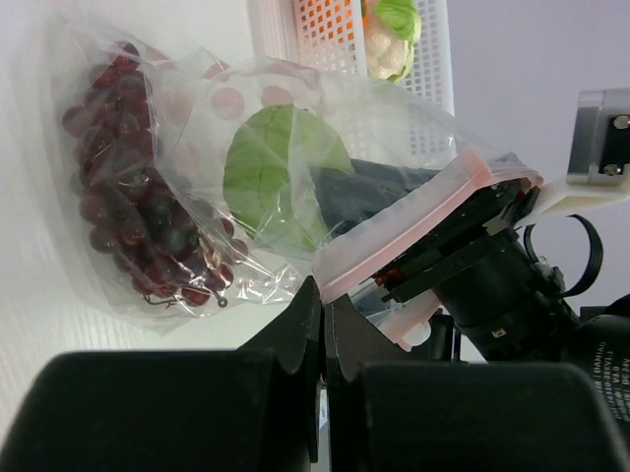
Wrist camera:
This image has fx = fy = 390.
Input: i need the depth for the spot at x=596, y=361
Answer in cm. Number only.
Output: 16.4
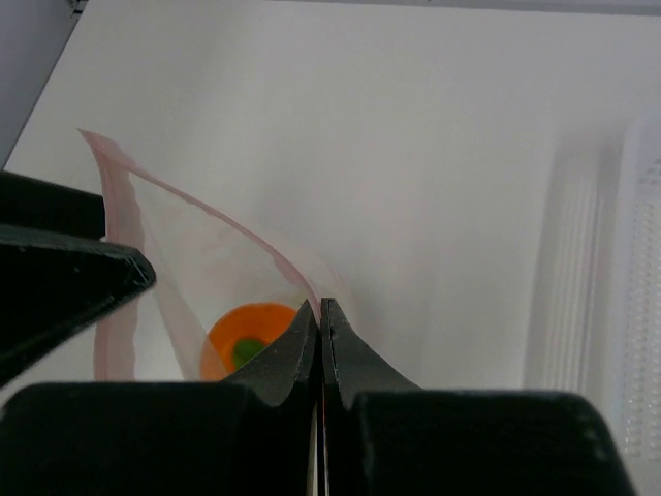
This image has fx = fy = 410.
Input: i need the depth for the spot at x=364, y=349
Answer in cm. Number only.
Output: 9.6
